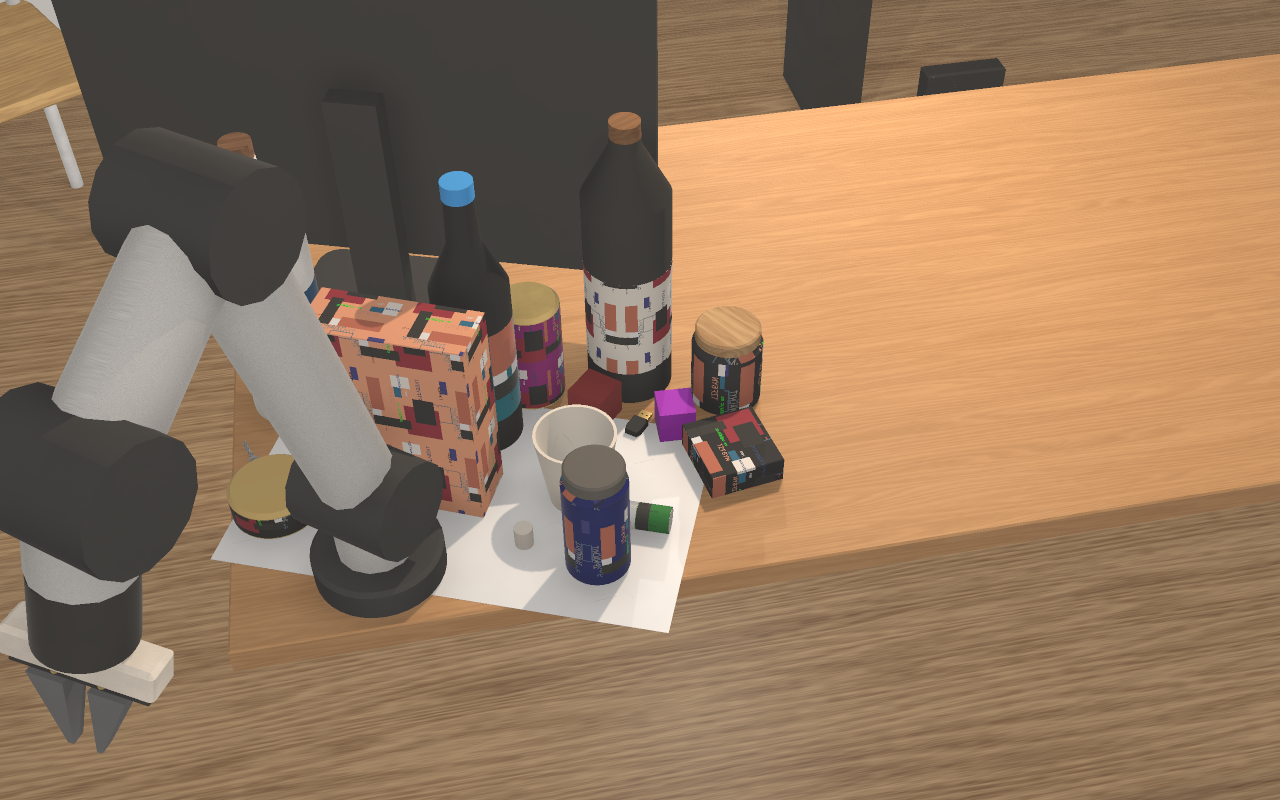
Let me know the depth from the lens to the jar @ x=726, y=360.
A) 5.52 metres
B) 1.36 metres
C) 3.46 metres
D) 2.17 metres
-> B
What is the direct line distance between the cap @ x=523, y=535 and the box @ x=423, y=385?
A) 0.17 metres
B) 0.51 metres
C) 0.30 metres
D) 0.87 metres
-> A
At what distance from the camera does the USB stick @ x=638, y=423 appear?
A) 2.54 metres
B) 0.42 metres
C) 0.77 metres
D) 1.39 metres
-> D
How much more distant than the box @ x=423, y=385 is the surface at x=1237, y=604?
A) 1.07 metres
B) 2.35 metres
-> A
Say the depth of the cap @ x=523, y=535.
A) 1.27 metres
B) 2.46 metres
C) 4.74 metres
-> A
